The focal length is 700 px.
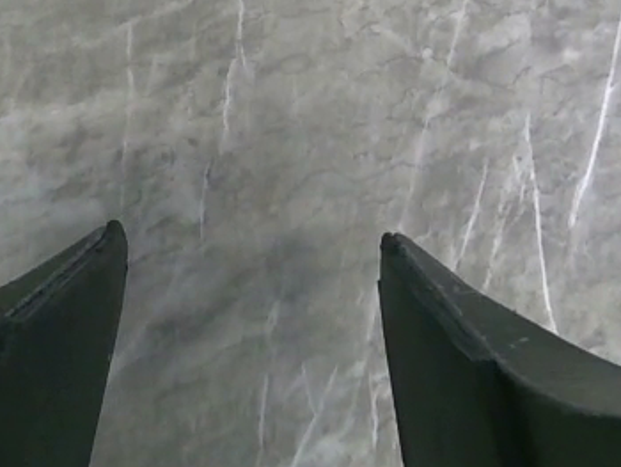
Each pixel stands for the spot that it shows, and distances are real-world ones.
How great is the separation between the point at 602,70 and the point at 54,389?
240mm

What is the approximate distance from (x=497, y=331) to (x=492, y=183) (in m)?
0.166

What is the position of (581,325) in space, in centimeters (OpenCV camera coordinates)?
(10.7, 3.6, 28.5)

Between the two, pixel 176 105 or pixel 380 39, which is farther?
pixel 380 39

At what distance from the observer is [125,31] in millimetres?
181

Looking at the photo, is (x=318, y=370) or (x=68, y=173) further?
(x=318, y=370)

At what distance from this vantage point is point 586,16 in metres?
0.261

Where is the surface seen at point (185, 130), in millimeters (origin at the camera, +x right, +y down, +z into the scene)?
(-35, -29, 194)

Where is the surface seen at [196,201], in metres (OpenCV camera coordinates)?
(-0.033, -0.009, 0.199)

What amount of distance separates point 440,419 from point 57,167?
0.123 m

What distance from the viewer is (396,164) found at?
0.230 m

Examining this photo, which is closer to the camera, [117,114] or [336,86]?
[117,114]

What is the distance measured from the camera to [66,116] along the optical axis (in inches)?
6.98

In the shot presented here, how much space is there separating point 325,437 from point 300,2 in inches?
5.47

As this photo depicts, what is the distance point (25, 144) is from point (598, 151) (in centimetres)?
21.2

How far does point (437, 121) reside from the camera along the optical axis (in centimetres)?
23.5

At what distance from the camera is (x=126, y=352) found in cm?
19.6

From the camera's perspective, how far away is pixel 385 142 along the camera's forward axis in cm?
22.7

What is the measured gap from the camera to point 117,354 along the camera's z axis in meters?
0.195

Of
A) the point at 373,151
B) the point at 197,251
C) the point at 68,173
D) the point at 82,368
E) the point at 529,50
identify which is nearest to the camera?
the point at 82,368

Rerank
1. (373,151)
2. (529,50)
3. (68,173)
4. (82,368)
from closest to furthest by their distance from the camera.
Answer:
(82,368) → (68,173) → (373,151) → (529,50)

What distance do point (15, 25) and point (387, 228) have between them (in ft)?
0.424

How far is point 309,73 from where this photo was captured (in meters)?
0.209
